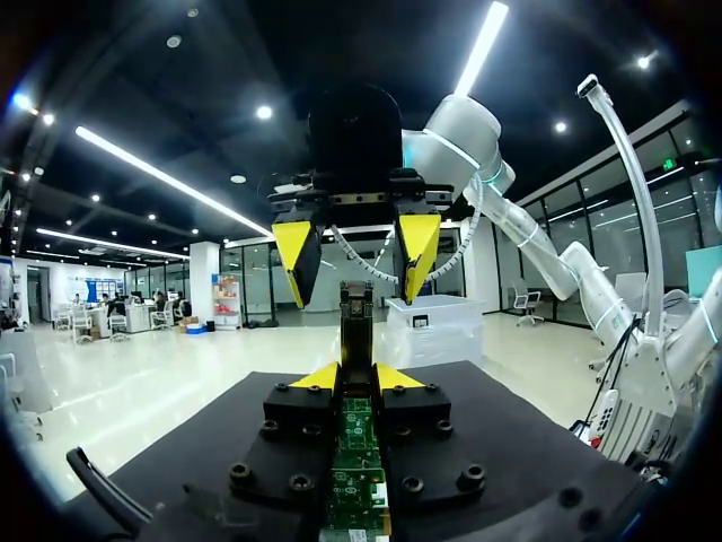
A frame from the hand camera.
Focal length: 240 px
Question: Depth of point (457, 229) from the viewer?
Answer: Close to 549.1 cm.

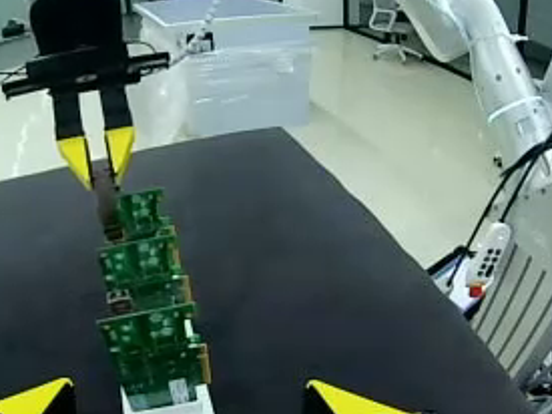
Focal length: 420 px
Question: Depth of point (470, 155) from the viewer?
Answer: Close to 271.3 cm.

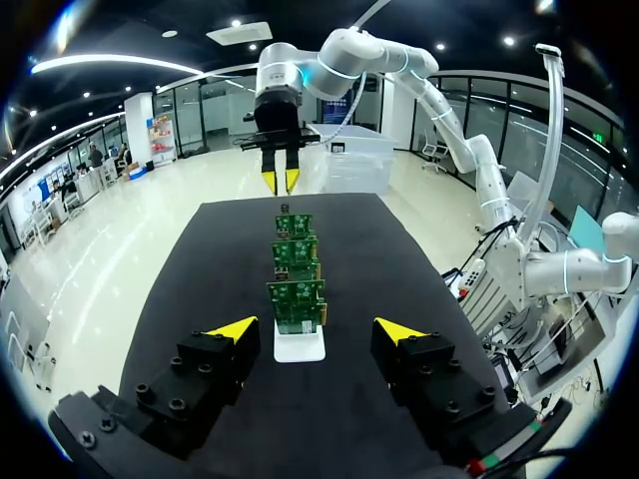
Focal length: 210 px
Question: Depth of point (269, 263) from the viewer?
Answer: Close to 47.0 cm.

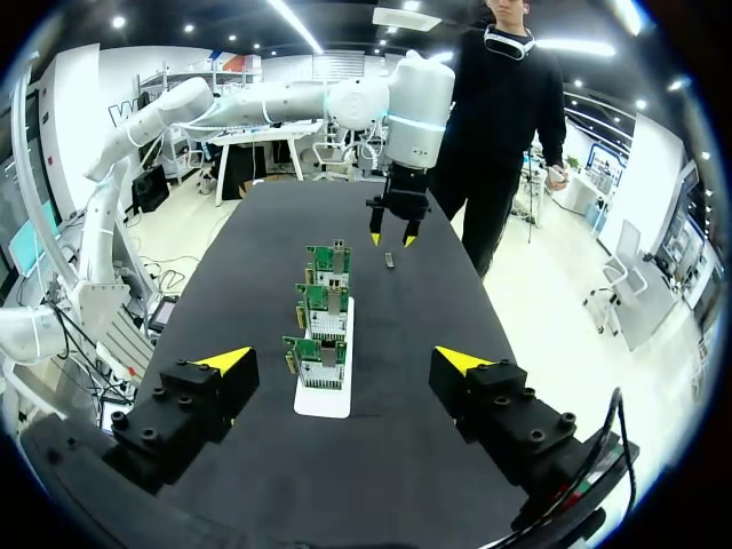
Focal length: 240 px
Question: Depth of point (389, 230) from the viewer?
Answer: Close to 63.9 cm.

